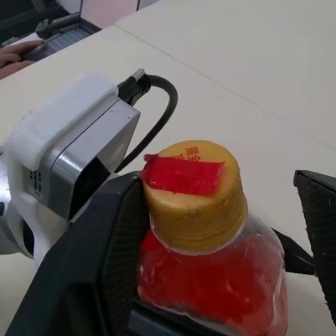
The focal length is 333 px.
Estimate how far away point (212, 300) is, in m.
0.113
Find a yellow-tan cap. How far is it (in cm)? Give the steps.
Pixel: (198, 220)
Opposite edges: (148, 206), (242, 186)
Size in the image = √((242 − 148)² + (206 − 186)²) = 96 px
Actual size ≈ 2.6 cm
Depth = focal length × actual size ÷ size in the image = 333 × 2.6 ÷ 96 = 9.0 cm
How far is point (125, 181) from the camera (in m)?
0.088
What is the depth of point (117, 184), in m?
0.086
